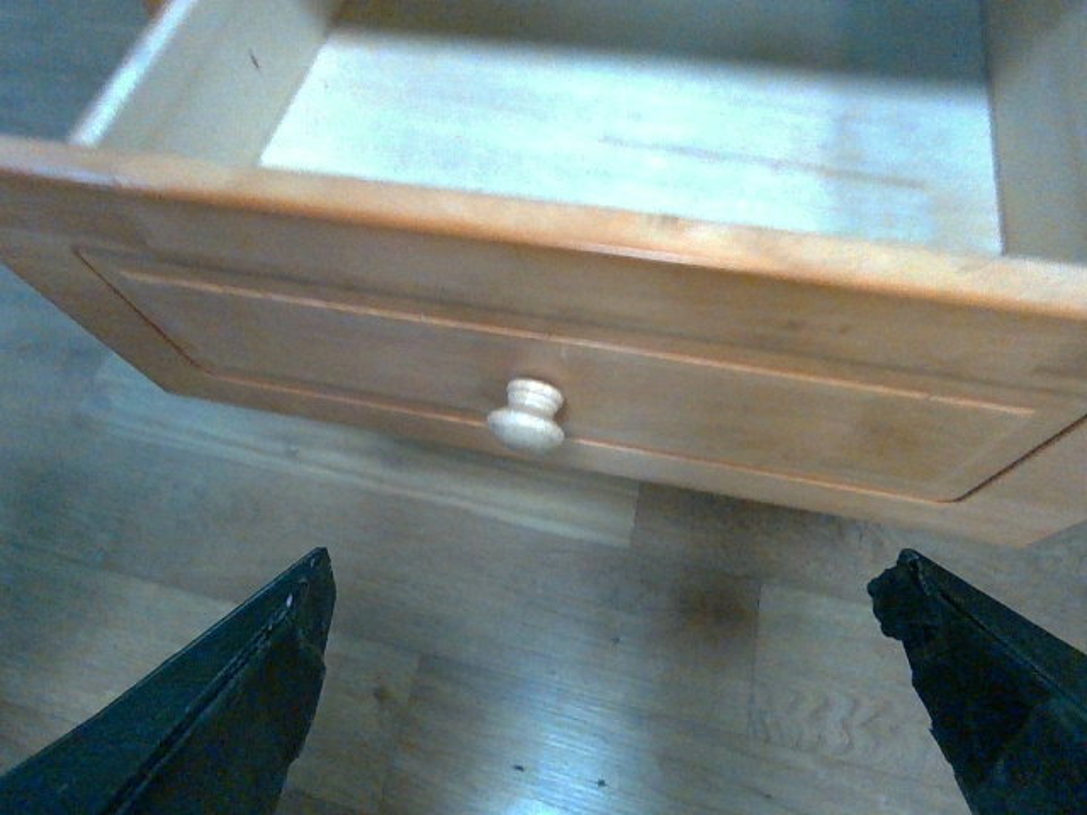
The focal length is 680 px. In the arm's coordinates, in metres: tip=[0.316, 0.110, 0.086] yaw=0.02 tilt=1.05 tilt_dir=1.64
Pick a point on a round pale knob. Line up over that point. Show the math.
Round pale knob: at (527, 425)
Going straight down, the gripper lands at: (606, 756)
Offset right in the image ≈ -0.021 m
Offset up in the image ≈ 0.073 m
Image right, in the arm's axes = (cos(yaw), sin(yaw)) = (cos(0.02), sin(0.02)) = (1.000, 0.020)
Image up, in the arm's axes = (-sin(yaw), cos(yaw)) = (-0.020, 1.000)
Move = offset right * image right + offset up * image up = -0.021 * (1.000, 0.020) + 0.073 * (-0.020, 1.000) = (-0.022, 0.073) m
New position = tip + move = (0.316, 0.110) + (-0.022, 0.073) = (0.294, 0.183) m
Distance to move = sqrt((-0.022)^2 + 0.073^2) = 0.076 m
Already lined up (within 0.02 m)? 0.076 >= 0.02, so no
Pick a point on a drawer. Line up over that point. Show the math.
Drawer: at (851, 433)
Going straight down, the gripper lands at: (606, 756)
Offset right in the image ≈ 0.077 m
Offset up in the image ≈ 0.067 m
Image right, in the arm's axes = (cos(yaw), sin(yaw)) = (cos(0.02), sin(0.02)) = (1.000, 0.020)
Image up, in the arm's axes = (-sin(yaw), cos(yaw)) = (-0.020, 1.000)
Move = offset right * image right + offset up * image up = 0.077 * (1.000, 0.020) + 0.067 * (-0.020, 1.000) = (0.076, 0.069) m
New position = tip + move = (0.316, 0.110) + (0.076, 0.069) = (0.392, 0.179) m
Distance to move = sqrt(0.076^2 + 0.069^2) = 0.103 m
Already lined up (within 0.02 m)? 0.103 >= 0.02, so no
